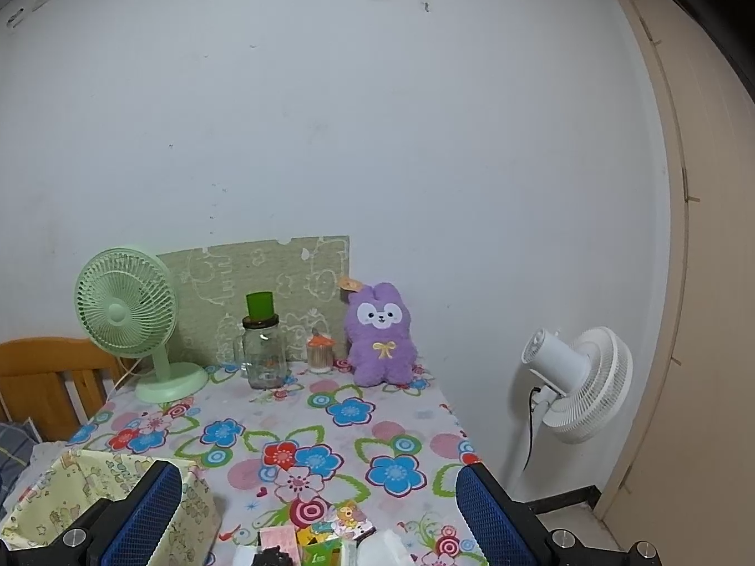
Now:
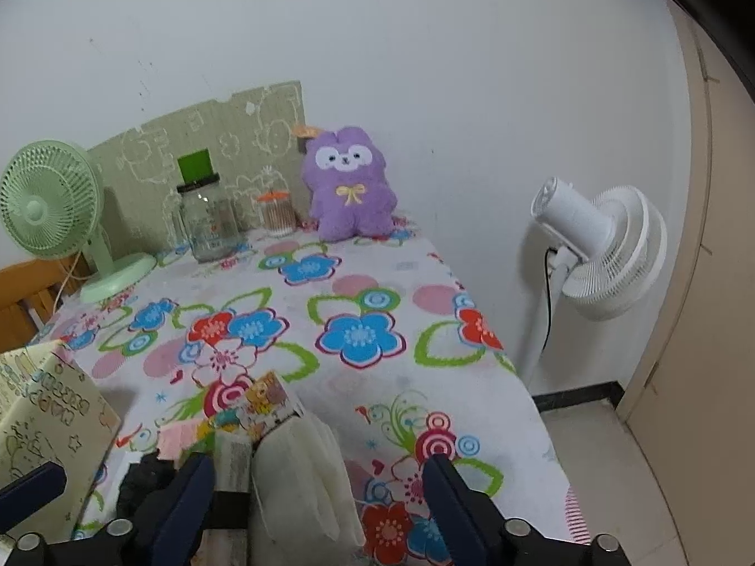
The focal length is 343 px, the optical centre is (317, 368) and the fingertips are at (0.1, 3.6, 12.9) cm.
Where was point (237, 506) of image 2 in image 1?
out of view
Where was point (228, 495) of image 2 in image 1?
out of view
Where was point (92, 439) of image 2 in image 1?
[208, 534]
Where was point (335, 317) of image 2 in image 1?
[377, 458]
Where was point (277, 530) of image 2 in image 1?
out of view
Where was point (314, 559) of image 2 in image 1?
out of view
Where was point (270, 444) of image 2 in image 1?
[368, 544]
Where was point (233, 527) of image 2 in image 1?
out of view
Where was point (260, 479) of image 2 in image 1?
[361, 562]
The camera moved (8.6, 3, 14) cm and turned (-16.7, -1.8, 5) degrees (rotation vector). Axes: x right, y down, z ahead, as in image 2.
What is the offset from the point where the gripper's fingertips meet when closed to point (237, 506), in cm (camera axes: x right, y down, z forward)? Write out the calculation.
In image 1: out of view, so can't triangulate
Depth by eye ~ 14.5 cm
Right of the camera ~ -3.7 cm
Down from the camera ~ 6.3 cm
From the fingertips = (right, down, depth) - fingertips = (-3.7, 6.3, 14.5) - (0.1, 3.6, 12.9) = (-3.8, 2.7, 1.6) cm
Between the fingers? no
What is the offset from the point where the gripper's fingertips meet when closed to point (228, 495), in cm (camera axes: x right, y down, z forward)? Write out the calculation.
In image 1: out of view, so can't triangulate
Depth by eye ~ 14.4 cm
Right of the camera ~ -4.1 cm
Down from the camera ~ 5.8 cm
From the fingertips = (right, down, depth) - fingertips = (-4.1, 5.8, 14.4) - (0.1, 3.6, 12.9) = (-4.2, 2.2, 1.5) cm
Between the fingers? no
